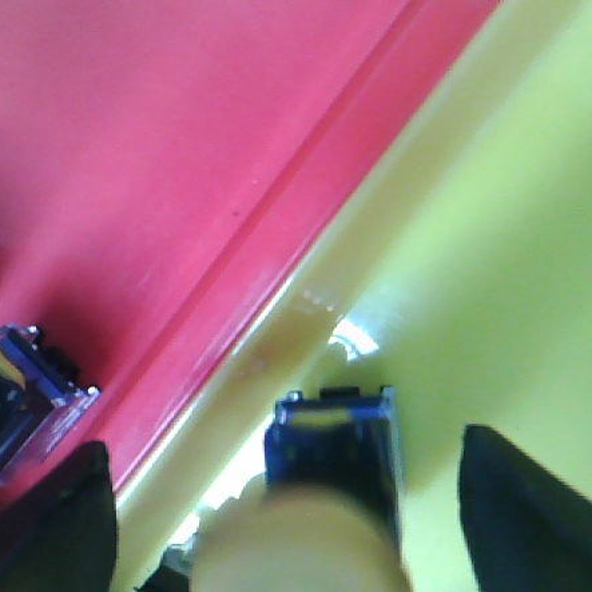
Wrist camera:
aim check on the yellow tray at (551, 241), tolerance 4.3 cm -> No.
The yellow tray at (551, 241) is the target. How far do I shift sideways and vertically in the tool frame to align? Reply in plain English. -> Aligning the claw with the yellow tray at (551, 241) in the gripper's own frame takes 6.7 cm to the right and 2.8 cm up.
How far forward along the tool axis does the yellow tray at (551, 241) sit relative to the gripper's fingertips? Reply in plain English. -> Looks like 6.4 cm.
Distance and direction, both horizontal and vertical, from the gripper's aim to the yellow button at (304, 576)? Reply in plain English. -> 0.2 cm to the right and 0.5 cm down, roughly.
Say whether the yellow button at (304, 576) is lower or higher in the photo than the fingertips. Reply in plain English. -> In the photo, the yellow button at (304, 576) appears lower than the fingertips.
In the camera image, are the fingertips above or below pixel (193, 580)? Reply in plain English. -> The fingertips appear above pixel (193, 580) in the camera image.
